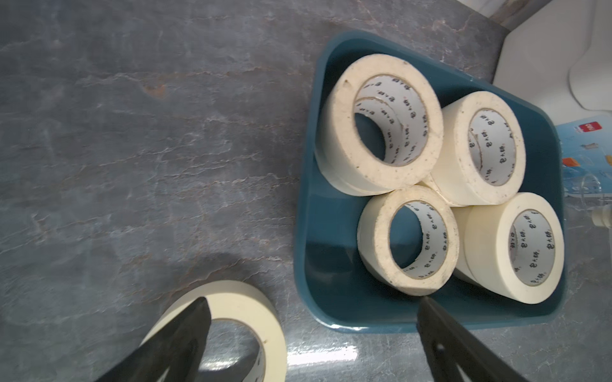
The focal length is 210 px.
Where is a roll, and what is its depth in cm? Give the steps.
Pixel: (426, 275)
Edge pixels: (360, 254), (458, 231)
Size in pixels = sqrt((458 - 360)**2 + (254 - 231)**2) = 101 px
Physical size ~ 11.9 cm
Distance from the camera = focal length * physical size / size in pixels = 210 * 11.9 / 101 = 24.7 cm
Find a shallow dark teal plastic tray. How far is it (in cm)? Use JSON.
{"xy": [332, 284], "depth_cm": 23.0}
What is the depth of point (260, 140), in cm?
23.2
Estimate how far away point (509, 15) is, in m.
0.383
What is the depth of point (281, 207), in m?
0.232
